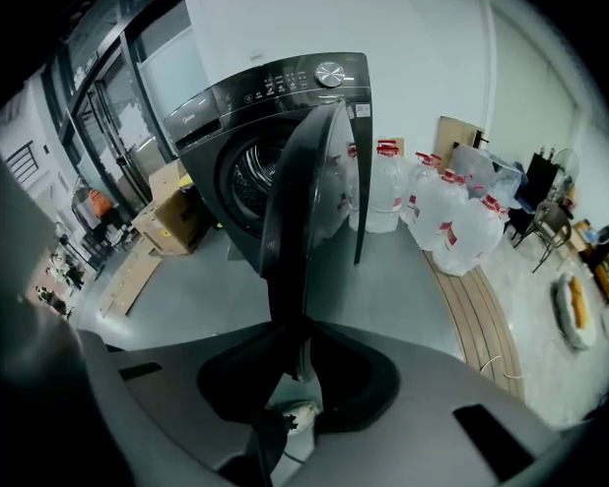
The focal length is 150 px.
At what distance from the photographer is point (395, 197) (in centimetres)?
71.5

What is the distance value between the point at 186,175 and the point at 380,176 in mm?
1278

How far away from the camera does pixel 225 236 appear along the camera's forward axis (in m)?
1.144

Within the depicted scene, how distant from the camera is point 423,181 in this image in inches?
27.19

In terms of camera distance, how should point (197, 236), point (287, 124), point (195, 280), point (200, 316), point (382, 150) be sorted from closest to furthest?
point (287, 124) < point (382, 150) < point (200, 316) < point (195, 280) < point (197, 236)

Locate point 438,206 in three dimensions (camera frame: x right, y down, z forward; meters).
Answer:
(0.717, -0.207, 0.638)

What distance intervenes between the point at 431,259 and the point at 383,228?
367 mm

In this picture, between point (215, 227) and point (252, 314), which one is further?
point (215, 227)

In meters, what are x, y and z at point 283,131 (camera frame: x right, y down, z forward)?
(-0.052, -0.284, 0.325)

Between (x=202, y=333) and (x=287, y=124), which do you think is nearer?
(x=287, y=124)

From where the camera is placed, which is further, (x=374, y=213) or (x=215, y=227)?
(x=215, y=227)

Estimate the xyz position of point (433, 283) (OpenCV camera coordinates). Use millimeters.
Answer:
(655, 200, 607)

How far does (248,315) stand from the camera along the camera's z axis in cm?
67.2

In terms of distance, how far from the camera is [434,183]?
2.027 feet

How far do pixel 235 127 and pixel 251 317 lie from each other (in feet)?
2.492

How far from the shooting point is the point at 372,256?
0.778 meters

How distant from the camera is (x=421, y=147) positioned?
35.84 inches

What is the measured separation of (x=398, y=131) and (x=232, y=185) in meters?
1.207

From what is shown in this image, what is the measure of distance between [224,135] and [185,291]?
987mm

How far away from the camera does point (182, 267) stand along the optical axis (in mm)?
983

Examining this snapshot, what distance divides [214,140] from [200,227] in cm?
112.3

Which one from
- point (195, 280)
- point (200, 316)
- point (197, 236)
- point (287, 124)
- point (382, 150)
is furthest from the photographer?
point (197, 236)

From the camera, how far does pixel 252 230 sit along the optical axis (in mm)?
592
